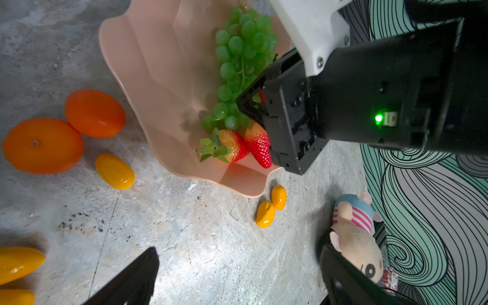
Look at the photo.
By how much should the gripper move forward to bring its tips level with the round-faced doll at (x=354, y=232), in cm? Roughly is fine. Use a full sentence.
For the fingertips to be even with the round-faced doll at (x=354, y=232), the arm must advance 16cm.

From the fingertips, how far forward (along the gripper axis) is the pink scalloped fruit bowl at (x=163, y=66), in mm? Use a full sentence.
The approach-axis offset between the TCP and the pink scalloped fruit bowl at (x=163, y=66) is 150mm.

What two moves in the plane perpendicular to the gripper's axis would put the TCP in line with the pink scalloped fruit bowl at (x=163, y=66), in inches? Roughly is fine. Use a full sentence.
To center the pink scalloped fruit bowl at (x=163, y=66) on the tool axis, the gripper moves 3in left and 3in up.

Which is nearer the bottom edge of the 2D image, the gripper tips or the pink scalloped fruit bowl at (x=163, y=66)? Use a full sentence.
The gripper tips are closer to the bottom edge than the pink scalloped fruit bowl at (x=163, y=66).

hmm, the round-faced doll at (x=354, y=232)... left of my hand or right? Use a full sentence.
The round-faced doll at (x=354, y=232) is positioned to the gripper's right.

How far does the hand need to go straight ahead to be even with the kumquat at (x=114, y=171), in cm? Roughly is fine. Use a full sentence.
For the fingertips to be even with the kumquat at (x=114, y=171), the arm must advance 7cm.

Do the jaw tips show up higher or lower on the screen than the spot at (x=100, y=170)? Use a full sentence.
In the camera image, the jaw tips appear lower than the spot at (x=100, y=170).

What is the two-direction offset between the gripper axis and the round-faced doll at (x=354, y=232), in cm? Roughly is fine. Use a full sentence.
The alignment correction needed for the round-faced doll at (x=354, y=232) in the gripper's own frame is 21cm right and 17cm down.

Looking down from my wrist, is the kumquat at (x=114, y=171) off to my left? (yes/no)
Yes

